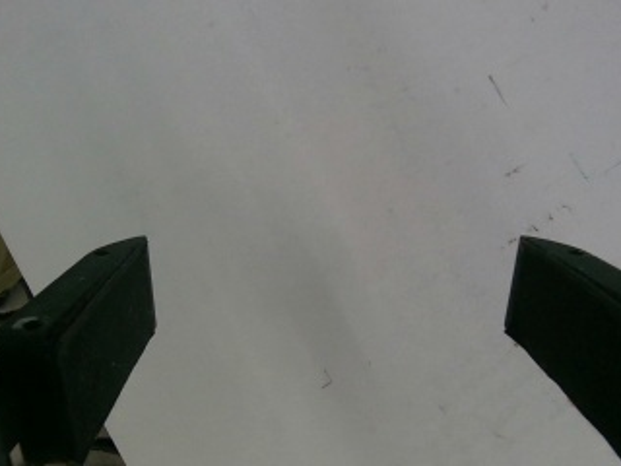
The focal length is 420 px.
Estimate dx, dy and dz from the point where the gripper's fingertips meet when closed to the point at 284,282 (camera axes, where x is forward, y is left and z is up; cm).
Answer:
(8.1, 1.6, -1.6)

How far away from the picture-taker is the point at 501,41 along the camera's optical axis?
0.654 feet

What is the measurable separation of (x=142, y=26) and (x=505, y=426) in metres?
0.250

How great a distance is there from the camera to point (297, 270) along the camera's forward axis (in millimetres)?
194

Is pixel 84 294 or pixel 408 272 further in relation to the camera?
pixel 408 272

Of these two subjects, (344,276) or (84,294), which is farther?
(344,276)

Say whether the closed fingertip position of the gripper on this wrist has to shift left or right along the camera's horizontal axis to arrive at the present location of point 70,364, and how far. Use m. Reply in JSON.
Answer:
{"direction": "left", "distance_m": 0.039}

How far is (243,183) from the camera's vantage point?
19.5 centimetres

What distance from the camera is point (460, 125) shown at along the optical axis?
197 mm

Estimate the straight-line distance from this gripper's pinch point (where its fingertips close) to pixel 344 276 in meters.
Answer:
0.083

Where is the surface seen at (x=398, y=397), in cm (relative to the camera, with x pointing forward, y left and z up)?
(19.2, -4.0, -7.4)

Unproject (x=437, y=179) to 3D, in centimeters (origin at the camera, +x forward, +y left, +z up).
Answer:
(19.6, -5.8, 2.4)

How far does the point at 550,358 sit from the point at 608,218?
14.3 centimetres

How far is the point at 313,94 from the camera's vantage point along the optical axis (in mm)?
197

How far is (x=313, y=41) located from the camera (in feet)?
0.650

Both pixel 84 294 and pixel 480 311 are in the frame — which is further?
pixel 480 311

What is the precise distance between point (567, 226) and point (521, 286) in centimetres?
12.4

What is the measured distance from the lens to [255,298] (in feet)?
0.633

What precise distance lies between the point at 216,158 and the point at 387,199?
0.267ft

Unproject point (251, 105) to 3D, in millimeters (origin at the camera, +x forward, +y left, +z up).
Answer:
(196, 28, 60)

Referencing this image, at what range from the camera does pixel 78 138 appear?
0.195 meters

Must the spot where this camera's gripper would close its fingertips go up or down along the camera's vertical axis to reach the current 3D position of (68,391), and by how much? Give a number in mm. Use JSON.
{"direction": "down", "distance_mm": 17}

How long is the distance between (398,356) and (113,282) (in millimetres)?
148

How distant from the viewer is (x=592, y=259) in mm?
84

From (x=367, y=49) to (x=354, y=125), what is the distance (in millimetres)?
37
